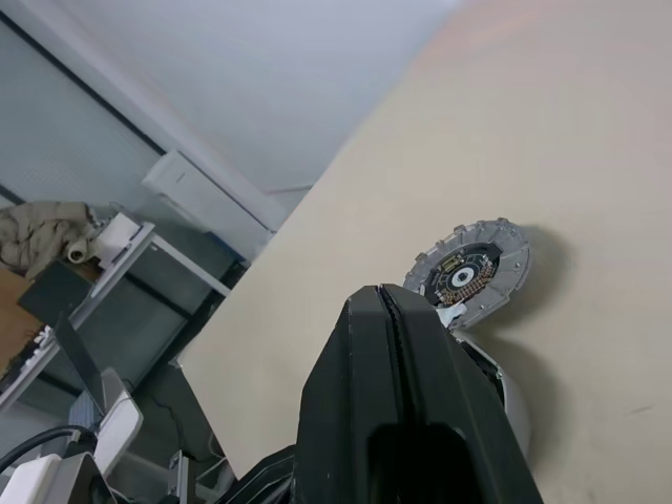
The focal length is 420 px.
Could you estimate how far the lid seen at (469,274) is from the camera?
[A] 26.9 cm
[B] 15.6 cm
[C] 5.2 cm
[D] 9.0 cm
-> [A] 26.9 cm
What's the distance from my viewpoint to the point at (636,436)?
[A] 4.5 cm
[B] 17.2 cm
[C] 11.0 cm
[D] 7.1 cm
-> [B] 17.2 cm
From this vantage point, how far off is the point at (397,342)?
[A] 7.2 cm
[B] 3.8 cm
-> [A] 7.2 cm
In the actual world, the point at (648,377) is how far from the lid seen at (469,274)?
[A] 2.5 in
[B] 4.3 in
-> [B] 4.3 in
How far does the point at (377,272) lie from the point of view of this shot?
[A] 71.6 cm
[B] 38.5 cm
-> [B] 38.5 cm
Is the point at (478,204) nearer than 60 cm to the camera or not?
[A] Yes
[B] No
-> [A] Yes
